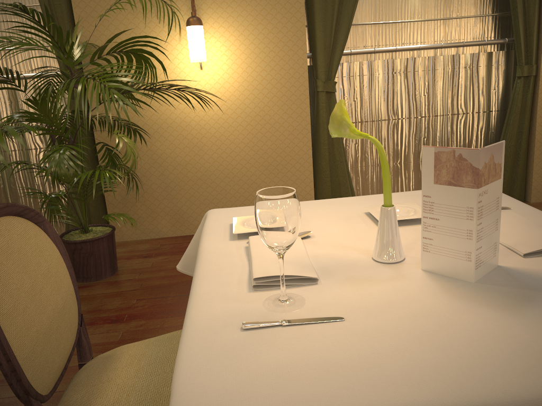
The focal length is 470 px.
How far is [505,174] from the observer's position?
390 cm

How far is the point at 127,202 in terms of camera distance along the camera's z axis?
3695 millimetres

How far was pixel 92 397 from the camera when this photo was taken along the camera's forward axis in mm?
1112

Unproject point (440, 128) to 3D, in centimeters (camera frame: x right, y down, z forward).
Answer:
(141, -62, 393)

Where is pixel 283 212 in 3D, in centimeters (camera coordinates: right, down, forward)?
(2, 2, 84)

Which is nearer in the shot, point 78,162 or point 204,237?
point 204,237

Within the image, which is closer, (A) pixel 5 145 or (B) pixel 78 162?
(A) pixel 5 145

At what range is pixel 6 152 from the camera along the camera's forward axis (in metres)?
3.70

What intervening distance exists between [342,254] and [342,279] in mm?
147

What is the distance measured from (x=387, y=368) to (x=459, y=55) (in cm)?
367

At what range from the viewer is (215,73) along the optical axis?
3.50 metres

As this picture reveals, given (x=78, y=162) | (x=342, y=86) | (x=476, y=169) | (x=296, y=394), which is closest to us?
(x=296, y=394)

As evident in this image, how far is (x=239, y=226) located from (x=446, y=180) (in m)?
0.62

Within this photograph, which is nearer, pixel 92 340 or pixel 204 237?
pixel 204 237

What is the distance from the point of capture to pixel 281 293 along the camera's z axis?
919 millimetres

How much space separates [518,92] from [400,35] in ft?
3.45

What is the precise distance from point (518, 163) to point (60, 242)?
12.2ft

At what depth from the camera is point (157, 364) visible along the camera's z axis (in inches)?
47.4

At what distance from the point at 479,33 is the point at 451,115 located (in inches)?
26.8

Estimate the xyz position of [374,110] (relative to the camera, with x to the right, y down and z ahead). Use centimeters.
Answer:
(85, -76, 384)

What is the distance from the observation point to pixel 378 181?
4.00m

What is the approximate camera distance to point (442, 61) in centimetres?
379

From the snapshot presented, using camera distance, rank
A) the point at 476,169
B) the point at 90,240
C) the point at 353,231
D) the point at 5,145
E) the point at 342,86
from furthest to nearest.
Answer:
the point at 342,86 > the point at 90,240 > the point at 5,145 > the point at 353,231 > the point at 476,169
